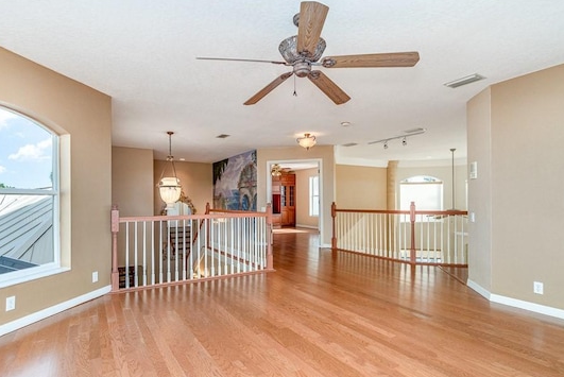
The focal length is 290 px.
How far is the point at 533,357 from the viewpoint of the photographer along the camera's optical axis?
235cm

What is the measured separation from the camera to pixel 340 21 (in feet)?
7.37

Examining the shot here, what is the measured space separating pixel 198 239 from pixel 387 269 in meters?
3.89

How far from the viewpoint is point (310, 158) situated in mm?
7373

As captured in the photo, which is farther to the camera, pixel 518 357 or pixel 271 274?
pixel 271 274

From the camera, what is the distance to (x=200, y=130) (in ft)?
18.3

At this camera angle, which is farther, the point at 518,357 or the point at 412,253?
the point at 412,253

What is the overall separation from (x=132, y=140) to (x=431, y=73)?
6.06m

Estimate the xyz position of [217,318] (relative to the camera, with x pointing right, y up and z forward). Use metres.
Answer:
(-0.68, -1.33, 2.91)

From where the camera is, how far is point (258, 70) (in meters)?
3.04

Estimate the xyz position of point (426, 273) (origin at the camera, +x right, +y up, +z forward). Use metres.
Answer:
(2.33, -1.39, 4.88)

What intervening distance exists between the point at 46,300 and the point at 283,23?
3.46 meters

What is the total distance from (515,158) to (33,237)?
5349 millimetres

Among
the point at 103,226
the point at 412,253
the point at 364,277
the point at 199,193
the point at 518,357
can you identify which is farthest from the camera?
the point at 199,193

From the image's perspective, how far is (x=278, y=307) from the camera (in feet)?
10.7

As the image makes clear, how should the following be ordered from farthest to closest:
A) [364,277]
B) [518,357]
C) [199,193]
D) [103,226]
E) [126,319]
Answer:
[199,193]
[364,277]
[103,226]
[126,319]
[518,357]

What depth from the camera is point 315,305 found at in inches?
132

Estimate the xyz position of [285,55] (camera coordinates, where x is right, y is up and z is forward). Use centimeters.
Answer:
(1, 101, 223)

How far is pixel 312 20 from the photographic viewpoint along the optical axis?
1713 mm

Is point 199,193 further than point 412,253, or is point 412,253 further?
point 199,193

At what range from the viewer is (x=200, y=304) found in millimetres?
3288

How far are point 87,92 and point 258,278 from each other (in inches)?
135

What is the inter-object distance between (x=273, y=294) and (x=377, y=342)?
152 centimetres
